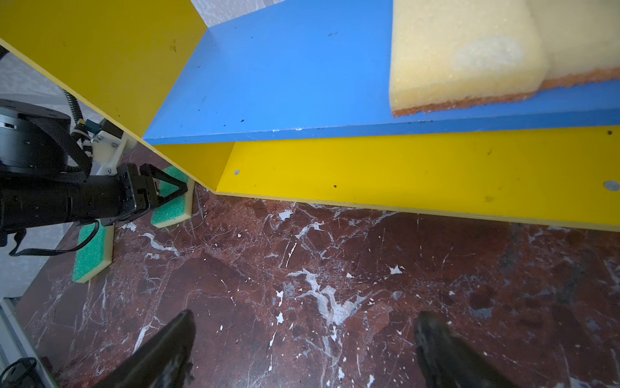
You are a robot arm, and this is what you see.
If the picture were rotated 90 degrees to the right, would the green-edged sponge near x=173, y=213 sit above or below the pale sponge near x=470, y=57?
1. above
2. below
1
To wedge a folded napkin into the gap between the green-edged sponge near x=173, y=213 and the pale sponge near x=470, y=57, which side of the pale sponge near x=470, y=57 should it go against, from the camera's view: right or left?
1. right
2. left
2
